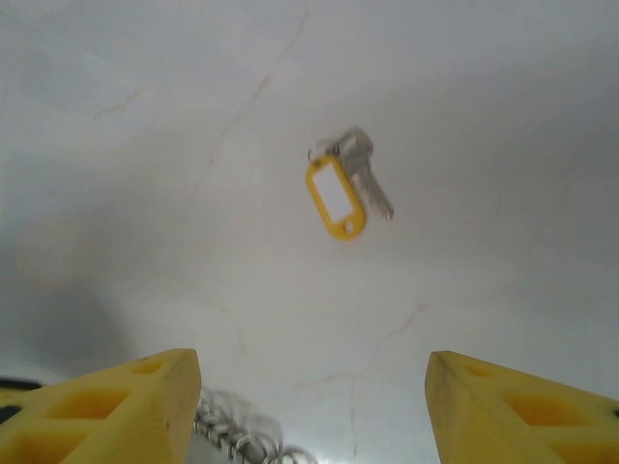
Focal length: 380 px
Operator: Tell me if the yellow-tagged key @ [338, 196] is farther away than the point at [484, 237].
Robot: yes
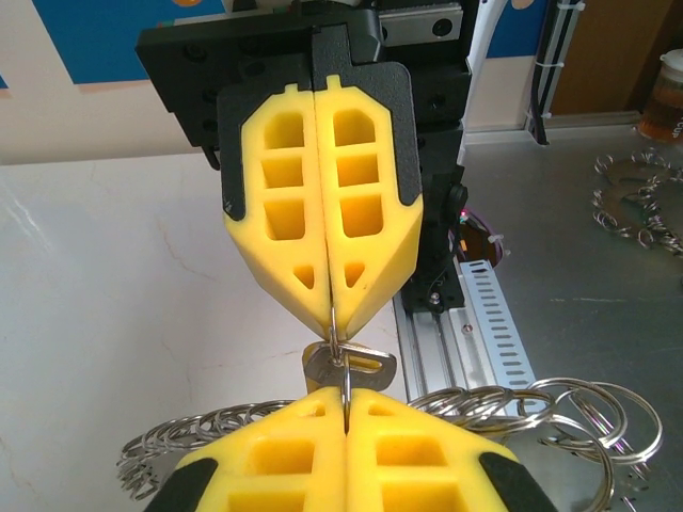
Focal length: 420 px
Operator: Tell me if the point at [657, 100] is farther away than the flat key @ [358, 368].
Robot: yes
